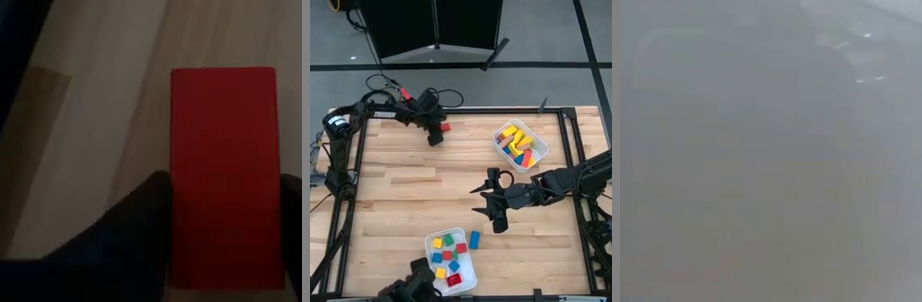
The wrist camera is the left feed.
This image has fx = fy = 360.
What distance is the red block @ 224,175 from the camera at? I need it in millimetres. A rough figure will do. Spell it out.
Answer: Ninety-three millimetres
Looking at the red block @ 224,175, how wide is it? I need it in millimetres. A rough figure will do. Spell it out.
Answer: Twenty-eight millimetres
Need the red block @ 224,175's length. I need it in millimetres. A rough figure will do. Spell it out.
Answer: Fifty-seven millimetres
